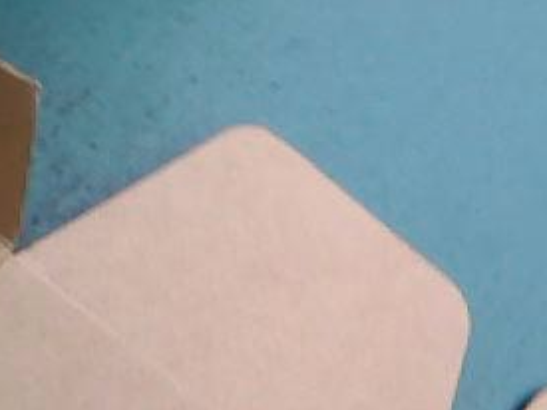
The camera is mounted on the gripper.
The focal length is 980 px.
From the camera's viewpoint, the closer of pixel column 502, row 180 and pixel column 98, row 221 is pixel column 98, row 221.
The distance of pixel column 88, row 229 from pixel column 281, row 211 is about 74mm.
In camera coordinates, pixel column 382, row 401 has a depth of 367mm.
Looking through the camera, pixel column 281, row 211 is about 375mm away.
Looking through the camera, pixel column 102, row 247 is about 349mm away.
Pixel column 88, row 229 lies at roughly 349mm from the camera.
Relative to the camera, pixel column 349, row 217 sits at a depth of 383mm.
From pixel column 382, row 401 to pixel column 102, row 247 it is 119mm.
